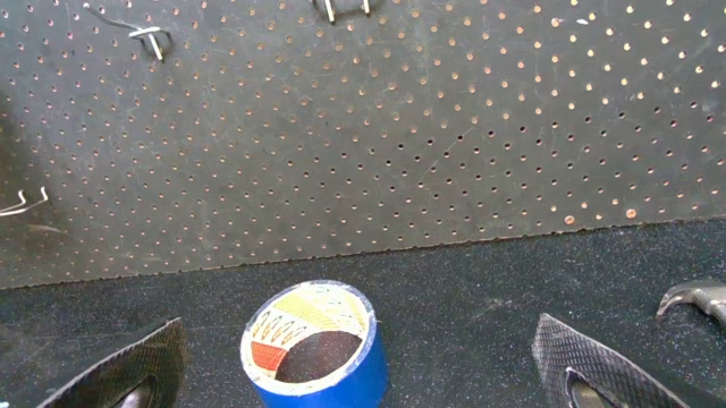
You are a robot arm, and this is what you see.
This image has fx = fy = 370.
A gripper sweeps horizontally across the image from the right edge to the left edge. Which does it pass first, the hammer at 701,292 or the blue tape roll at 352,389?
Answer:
the hammer
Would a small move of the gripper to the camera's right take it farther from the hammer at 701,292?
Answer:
no
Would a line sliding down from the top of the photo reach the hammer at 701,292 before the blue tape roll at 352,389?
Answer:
yes
